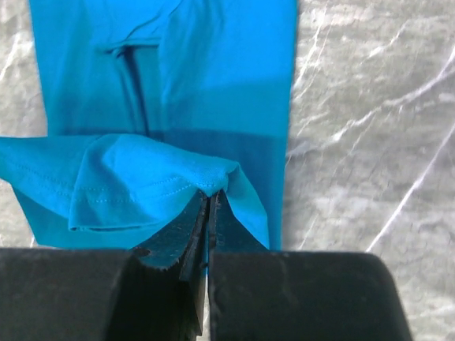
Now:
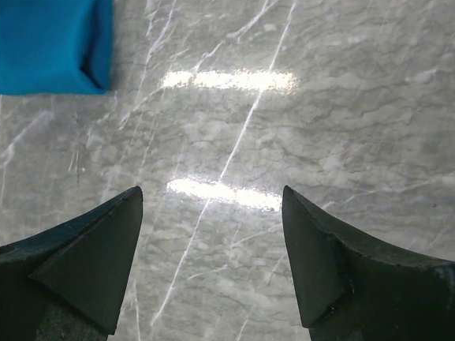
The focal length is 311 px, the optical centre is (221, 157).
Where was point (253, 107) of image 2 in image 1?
[414, 186]
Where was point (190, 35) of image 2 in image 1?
[331, 98]
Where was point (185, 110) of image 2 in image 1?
[318, 182]
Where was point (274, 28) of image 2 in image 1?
[452, 98]
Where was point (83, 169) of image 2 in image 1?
hidden
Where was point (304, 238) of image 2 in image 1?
on the gripper
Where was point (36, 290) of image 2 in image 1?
on the gripper
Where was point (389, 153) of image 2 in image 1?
out of view
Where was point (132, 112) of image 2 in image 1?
hidden
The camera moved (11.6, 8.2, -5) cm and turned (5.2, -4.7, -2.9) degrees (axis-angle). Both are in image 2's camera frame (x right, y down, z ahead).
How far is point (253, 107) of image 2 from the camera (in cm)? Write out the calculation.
Match in image 1: (414, 186)
Lens distortion: small
Without the rotation = (414, 186) rotated by (-5.2, 4.7, 2.9) degrees = (452, 229)
Disparity in x = 452 - 253 = 199 px
Pixels from centre = 452 - 221 = 231 px
Depth = (focal length × move right - pixels from centre × move ahead) / disparity = (311 × 11.6 - 231 × (-5)) / 199 = (3607.6 - (-1155)) / 199 = 4762.6 / 199 = 23.9 cm
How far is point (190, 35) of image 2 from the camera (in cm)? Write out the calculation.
Match in image 1: (331, 98)
Lens distortion: small
Without the rotation = (331, 98) rotated by (-5.2, 4.7, 2.9) degrees = (361, 132)
Disparity in x = 361 - 190 = 171 px
Pixels from centre = 361 - 221 = 140 px
Depth = (focal length × move right - pixels from centre × move ahead) / disparity = (311 × 11.6 - 140 × (-5)) / 171 = (3607.6 - (-700)) / 171 = 4307.6 / 171 = 25.2 cm
